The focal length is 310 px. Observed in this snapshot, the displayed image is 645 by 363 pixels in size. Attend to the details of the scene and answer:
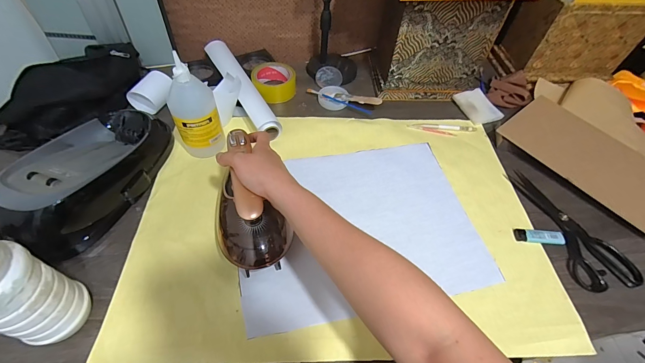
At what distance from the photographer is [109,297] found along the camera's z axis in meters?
0.444

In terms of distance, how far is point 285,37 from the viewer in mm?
786

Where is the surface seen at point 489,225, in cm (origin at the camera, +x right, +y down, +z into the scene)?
(29.2, 7.6, 54.7)

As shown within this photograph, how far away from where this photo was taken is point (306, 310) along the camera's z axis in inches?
17.55

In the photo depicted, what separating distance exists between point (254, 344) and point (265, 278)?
0.088 metres

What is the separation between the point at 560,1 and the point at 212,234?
2.653 ft

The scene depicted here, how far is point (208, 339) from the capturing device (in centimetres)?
41.9

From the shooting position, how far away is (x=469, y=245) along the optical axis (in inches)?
20.51

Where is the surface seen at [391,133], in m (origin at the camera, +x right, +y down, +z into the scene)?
(0.147, -0.103, 0.668)

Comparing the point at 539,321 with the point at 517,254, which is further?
the point at 517,254

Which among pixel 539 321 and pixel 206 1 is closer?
pixel 539 321

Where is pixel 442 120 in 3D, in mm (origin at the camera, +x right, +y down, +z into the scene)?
(269, -137, 700)

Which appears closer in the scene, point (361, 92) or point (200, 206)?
point (200, 206)

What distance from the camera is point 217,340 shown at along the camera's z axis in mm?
417

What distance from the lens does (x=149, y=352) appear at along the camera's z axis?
1.325 ft

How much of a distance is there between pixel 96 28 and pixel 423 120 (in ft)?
2.477

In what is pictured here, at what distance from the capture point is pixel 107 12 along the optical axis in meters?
0.671

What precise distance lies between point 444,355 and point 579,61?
0.820 meters

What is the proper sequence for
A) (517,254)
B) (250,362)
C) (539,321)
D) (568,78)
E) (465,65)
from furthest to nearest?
(568,78) → (465,65) → (517,254) → (539,321) → (250,362)

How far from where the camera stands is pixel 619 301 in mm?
479

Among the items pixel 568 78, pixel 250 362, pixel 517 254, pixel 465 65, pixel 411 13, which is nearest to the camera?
pixel 250 362

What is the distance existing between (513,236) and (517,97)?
37.7 centimetres

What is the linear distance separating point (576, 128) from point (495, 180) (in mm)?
247
